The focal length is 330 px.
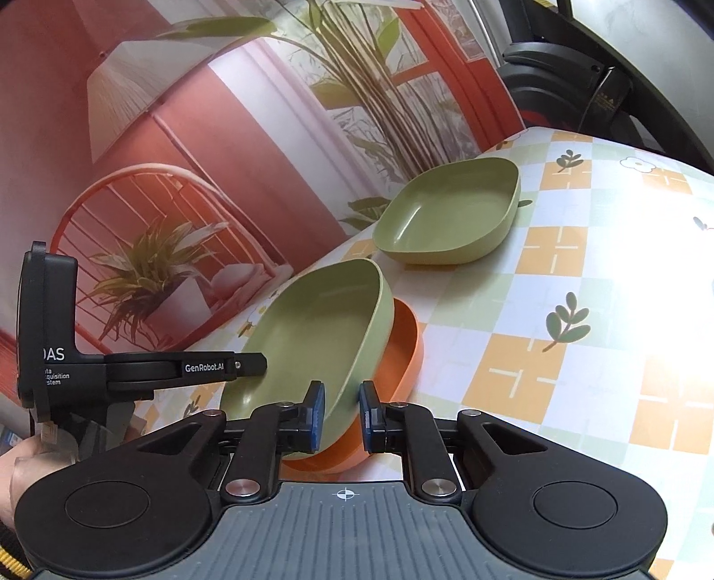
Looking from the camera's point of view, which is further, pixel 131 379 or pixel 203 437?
pixel 131 379

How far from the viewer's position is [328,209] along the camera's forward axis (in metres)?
0.572

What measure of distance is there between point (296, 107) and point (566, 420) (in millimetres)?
532

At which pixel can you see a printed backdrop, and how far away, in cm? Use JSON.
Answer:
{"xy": [223, 134], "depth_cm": 45.2}

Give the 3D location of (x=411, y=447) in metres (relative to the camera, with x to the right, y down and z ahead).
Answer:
(0.016, 0.032, 0.072)

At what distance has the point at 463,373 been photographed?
22.5 cm

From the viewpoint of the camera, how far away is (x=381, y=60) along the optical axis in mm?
431

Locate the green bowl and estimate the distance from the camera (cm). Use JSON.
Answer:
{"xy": [451, 214], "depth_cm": 34.2}

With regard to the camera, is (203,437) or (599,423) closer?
(203,437)

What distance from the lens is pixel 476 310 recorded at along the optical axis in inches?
9.91

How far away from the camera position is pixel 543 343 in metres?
0.199

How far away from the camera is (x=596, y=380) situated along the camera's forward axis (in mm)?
159

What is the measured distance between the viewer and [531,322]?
215mm

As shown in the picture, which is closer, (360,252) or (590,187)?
(590,187)

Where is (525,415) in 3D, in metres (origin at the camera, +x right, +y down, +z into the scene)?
(0.115, 0.064, 0.179)

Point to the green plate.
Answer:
[321, 339]

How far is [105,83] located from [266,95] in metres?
0.272

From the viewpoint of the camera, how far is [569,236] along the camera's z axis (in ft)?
0.764

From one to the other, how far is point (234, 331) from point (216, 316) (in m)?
0.192

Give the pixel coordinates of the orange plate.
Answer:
[402, 353]

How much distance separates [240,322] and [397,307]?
0.303 m
